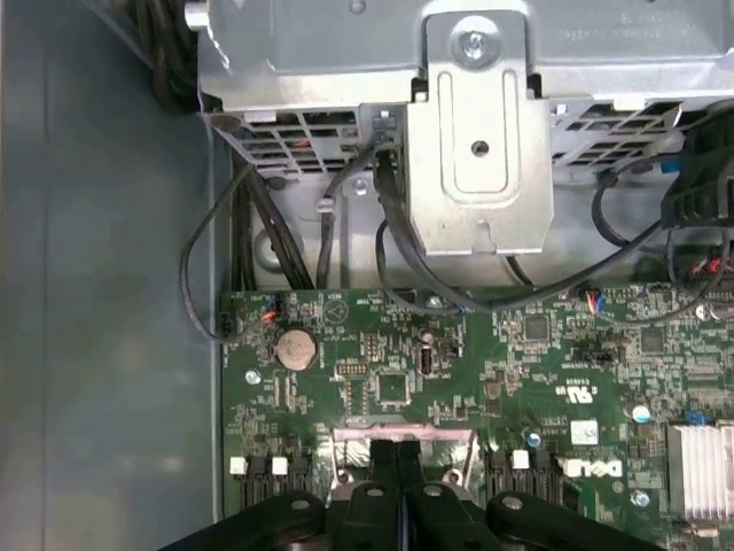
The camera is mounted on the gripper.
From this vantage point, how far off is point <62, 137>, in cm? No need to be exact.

12

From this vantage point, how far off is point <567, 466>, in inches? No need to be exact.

8

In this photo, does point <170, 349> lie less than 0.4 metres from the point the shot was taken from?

yes

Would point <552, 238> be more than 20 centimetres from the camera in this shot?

yes

